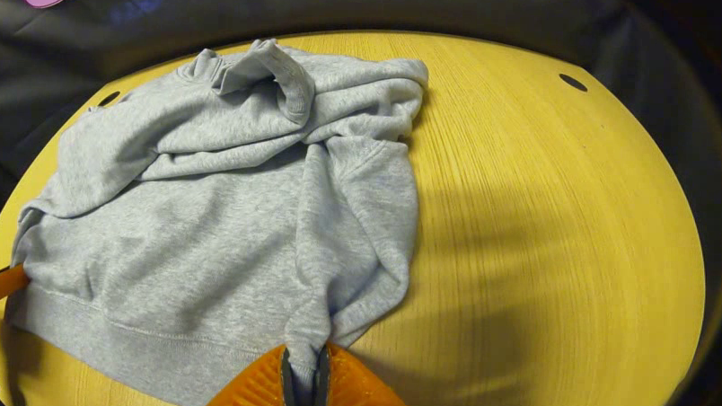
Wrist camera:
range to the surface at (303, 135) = 7.7 inches.
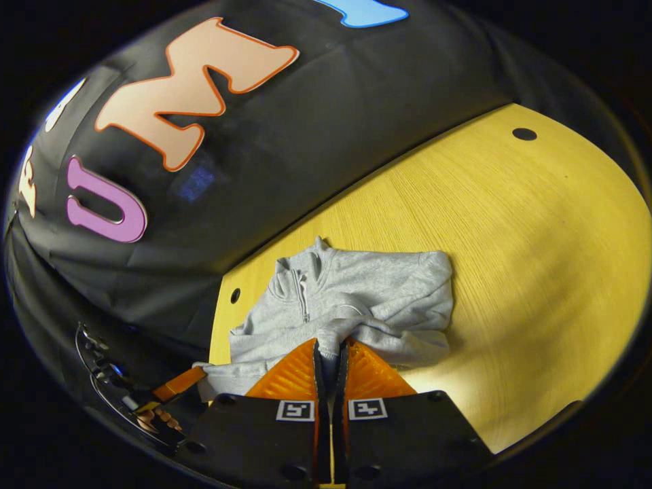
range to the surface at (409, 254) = 10.8 inches.
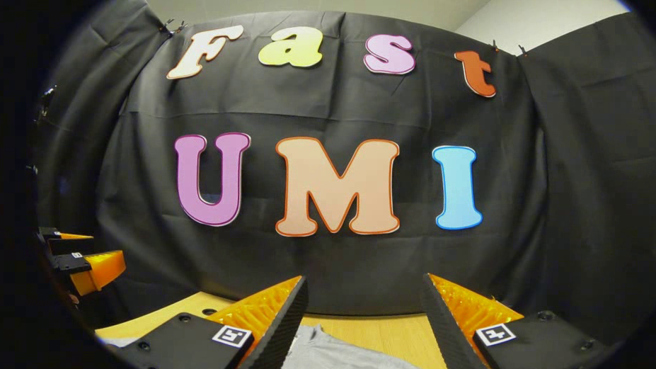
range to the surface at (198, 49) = 24.8 inches.
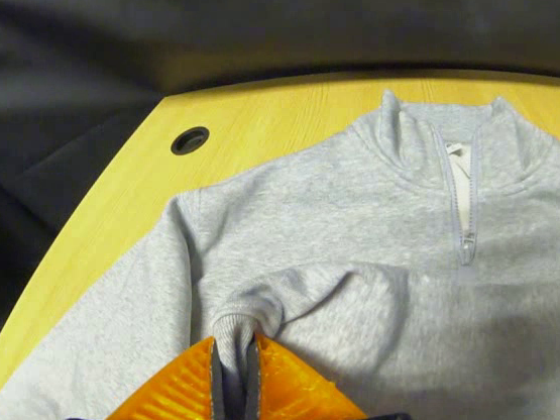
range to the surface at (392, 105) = 11.4 inches.
